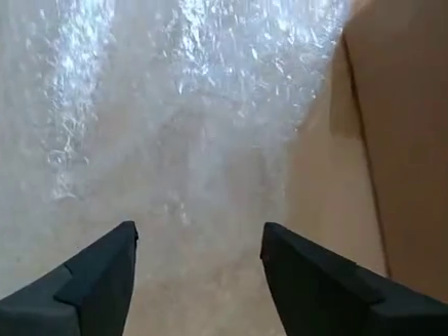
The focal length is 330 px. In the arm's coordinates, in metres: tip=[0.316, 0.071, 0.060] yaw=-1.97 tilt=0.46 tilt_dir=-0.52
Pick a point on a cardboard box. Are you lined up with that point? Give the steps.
Cardboard box: pixel (435, 144)
Going straight down, the gripper lands at: (190, 231)
Error right in the image: about 0.113 m
Error up in the image: about 0.042 m
Image right, in the arm's axes = (cos(yaw), sin(yaw)) = (cos(-1.97), sin(-1.97)) = (-0.389, -0.921)
Image up, in the arm's axes = (-sin(yaw), cos(yaw)) = (0.921, -0.389)
Move = error right * image right + error up * image up = 0.113 * (-0.389, -0.921) + 0.042 * (0.921, -0.389) = (-0.005, -0.120) m
Goal = tip + move = (0.316, 0.071) + (-0.005, -0.120) = (0.311, -0.049) m
Length of the move = sqrt((-0.005)^2 + (-0.120)^2) = 0.120 m
Lined up (within 0.02 m)? 0.120 >= 0.02, so no
